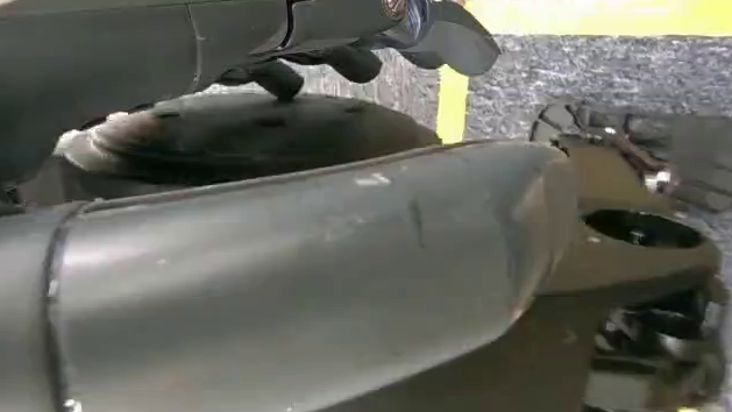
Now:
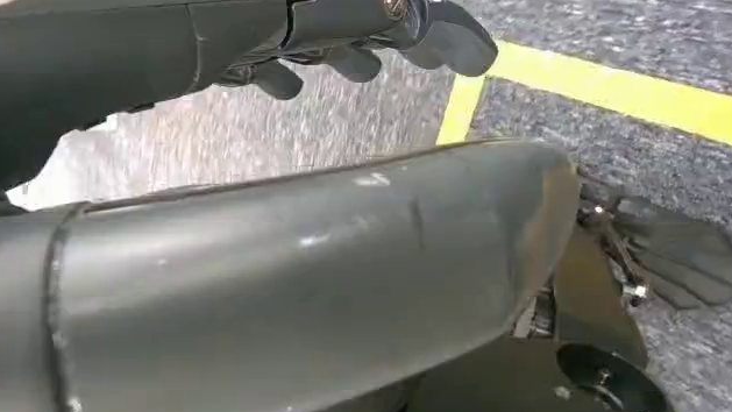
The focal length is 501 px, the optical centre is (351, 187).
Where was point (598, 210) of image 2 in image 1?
[610, 131]
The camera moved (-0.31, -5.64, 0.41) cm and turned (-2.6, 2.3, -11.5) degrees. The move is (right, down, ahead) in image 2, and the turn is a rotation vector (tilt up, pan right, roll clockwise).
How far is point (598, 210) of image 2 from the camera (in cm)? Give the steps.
In image 1: (610, 131)
Lens distortion: small
Without the rotation = (610, 131) rotated by (2.6, -2.3, 11.5) degrees = (594, 159)
Parallax in y = 159 - 210 = -51 px
Pixels from centre = 159 - 187 = -28 px
Depth = (focal length * move down - pixels from centre * move ahead) / parallax = (501 * (-5.64) - (-28) * 0.41) / (-51) = (-2825.64 - (-11.48)) / (-51) = -2814.16 / (-51) = 55.2 cm
